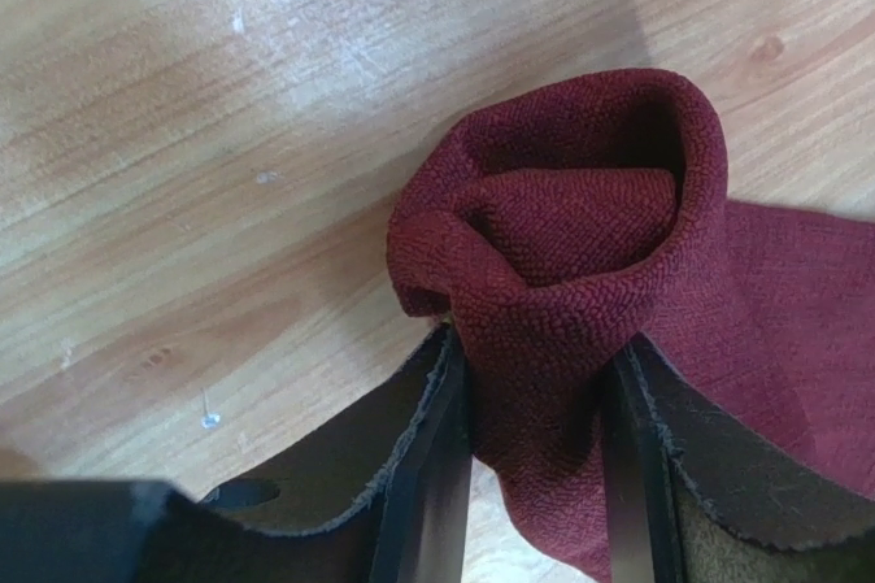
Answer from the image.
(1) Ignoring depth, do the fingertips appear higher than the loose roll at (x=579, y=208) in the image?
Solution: No.
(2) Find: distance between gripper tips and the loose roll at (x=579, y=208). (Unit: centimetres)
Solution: 2.5 centimetres.
